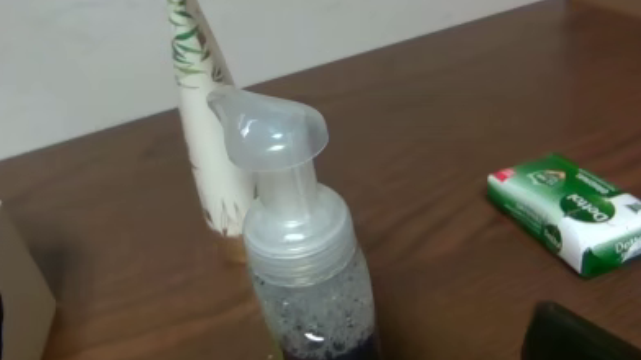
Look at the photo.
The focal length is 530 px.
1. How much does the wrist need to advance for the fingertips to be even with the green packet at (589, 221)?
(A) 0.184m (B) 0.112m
(A)
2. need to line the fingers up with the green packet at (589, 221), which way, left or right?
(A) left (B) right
(B)
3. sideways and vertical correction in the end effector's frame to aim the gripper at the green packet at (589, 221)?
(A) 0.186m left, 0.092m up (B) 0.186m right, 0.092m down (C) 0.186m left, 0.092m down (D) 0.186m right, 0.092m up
(B)
